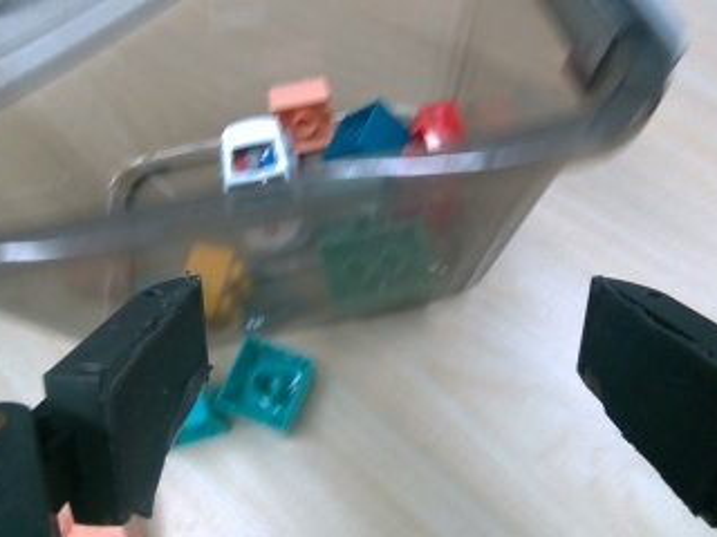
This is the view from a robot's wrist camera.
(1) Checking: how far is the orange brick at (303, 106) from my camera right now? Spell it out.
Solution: Twenty-six centimetres
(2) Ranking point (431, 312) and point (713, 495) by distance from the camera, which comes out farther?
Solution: Point (431, 312)
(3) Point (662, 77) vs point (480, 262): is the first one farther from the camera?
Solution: No
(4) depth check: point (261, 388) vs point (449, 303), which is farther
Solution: Point (449, 303)
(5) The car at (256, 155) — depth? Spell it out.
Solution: Twenty-three centimetres
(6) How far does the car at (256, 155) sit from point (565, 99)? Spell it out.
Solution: Thirteen centimetres
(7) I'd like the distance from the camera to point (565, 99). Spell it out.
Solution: Sixteen centimetres
